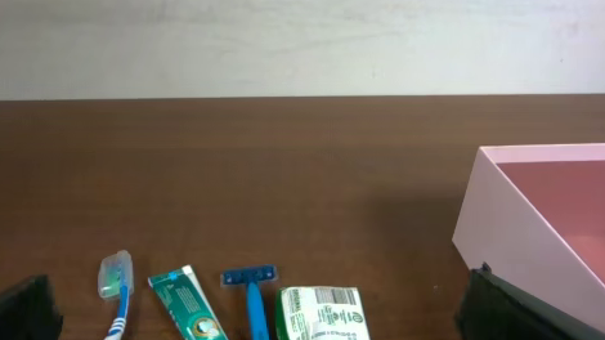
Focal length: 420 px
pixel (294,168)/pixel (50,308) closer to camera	pixel (50,308)
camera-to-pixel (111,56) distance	560 mm
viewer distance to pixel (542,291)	255 mm
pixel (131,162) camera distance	454 mm
